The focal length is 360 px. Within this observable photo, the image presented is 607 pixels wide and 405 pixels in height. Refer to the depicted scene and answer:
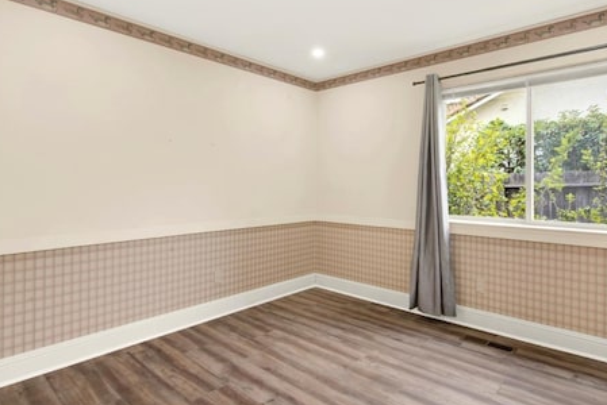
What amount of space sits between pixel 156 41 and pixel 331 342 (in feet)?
9.46

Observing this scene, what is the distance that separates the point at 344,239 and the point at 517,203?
1.92 m

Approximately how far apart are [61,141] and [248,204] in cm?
166

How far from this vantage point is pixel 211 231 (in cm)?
355

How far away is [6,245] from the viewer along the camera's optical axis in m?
2.53

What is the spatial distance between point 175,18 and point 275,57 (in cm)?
107

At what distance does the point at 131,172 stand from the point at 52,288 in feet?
3.14

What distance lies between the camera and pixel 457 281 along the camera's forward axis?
3.26 m

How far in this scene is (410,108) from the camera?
3549mm

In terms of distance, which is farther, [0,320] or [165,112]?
[165,112]

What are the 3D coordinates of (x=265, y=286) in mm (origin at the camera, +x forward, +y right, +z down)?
(4012, -379, 892)

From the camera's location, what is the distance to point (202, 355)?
2.86m

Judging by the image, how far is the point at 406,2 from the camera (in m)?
2.44

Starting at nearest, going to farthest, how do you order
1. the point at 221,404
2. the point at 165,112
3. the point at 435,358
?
the point at 221,404 < the point at 435,358 < the point at 165,112

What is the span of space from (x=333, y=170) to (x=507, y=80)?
6.89 feet

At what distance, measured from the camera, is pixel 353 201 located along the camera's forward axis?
4.15m

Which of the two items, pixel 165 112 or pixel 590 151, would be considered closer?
pixel 590 151

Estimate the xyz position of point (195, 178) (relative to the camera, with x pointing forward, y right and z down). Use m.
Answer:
(3.39, -0.96, -0.23)

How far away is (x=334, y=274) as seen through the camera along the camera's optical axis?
14.3ft

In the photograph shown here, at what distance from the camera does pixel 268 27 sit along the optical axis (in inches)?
117

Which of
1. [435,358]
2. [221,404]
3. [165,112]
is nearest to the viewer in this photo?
[221,404]

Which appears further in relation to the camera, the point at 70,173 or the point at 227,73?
the point at 227,73

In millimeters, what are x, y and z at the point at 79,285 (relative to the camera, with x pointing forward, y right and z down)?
(2839, -1599, 587)
